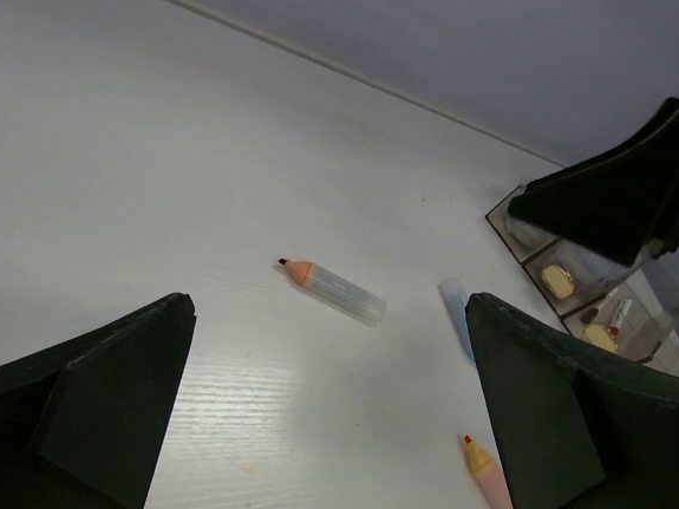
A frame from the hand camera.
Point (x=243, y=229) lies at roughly 0.392 m from the camera.
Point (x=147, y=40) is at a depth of 0.461 m.
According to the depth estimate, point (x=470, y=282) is 0.505 m from the camera.
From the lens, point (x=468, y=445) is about 0.378 m away.
